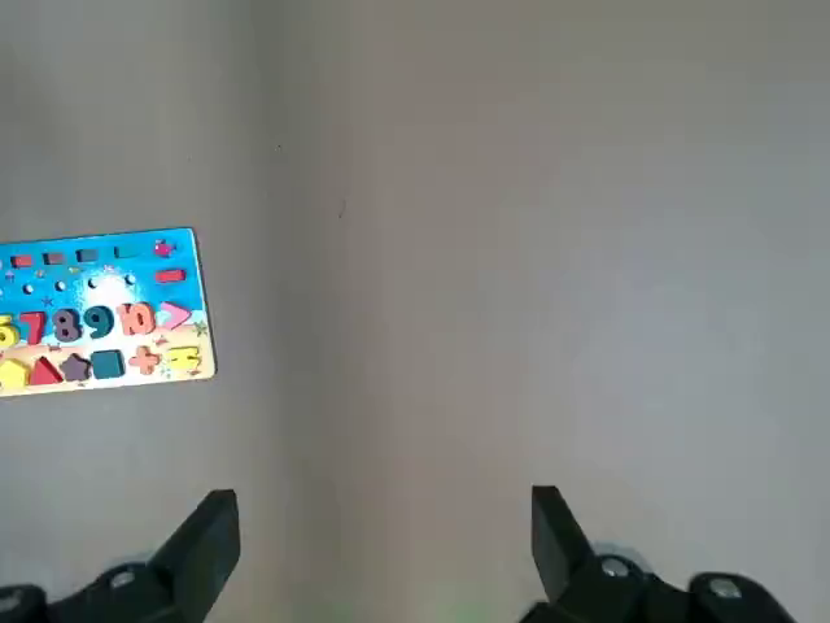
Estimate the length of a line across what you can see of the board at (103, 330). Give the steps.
Physical size: about 17.9 cm
Endpoints: (95, 236), (108, 386)
Size in the image = sqrt((108 - 95)^2 + (386 - 236)^2) = 151 px
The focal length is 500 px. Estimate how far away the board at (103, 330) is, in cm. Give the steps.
Distance = focal length * physical size / size in the image = 500 * 17.9 / 151 = 59.3 cm
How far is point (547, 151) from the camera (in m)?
0.558
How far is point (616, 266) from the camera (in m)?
0.578
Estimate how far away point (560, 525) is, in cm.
11.9
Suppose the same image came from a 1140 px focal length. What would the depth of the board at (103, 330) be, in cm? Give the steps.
Distance = focal length * physical size / size in the image = 1140 * 17.9 / 151 = 135.1 cm
